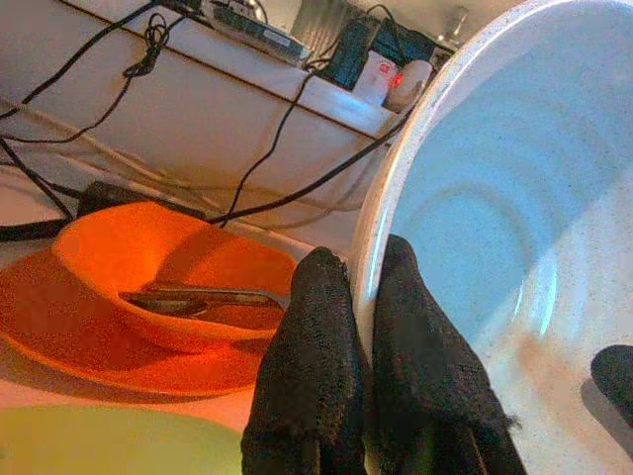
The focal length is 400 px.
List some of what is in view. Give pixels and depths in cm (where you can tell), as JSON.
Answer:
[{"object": "orange bowl", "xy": [159, 287], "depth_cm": 33.5}, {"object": "orange plate", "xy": [90, 341]}]

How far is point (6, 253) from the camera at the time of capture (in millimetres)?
317

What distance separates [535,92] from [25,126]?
0.501m

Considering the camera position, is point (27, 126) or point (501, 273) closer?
point (501, 273)

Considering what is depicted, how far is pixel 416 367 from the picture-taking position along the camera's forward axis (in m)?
0.061

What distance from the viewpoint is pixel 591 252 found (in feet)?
0.514

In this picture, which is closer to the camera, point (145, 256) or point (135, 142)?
point (145, 256)

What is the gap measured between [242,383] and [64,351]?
0.113 m

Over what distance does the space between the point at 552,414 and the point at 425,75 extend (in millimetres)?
420

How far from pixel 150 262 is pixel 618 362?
0.327 meters

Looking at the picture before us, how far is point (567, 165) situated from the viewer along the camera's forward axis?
0.145m

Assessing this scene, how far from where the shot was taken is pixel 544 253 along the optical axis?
0.159 m

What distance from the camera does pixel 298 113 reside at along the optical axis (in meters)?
0.457

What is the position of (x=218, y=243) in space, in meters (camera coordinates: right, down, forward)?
(-0.097, 0.008, 0.386)

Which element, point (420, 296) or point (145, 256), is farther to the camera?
point (145, 256)

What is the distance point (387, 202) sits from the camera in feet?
0.230

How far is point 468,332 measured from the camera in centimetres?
15.2

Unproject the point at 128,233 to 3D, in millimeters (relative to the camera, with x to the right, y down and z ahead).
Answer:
(-159, -2, 333)
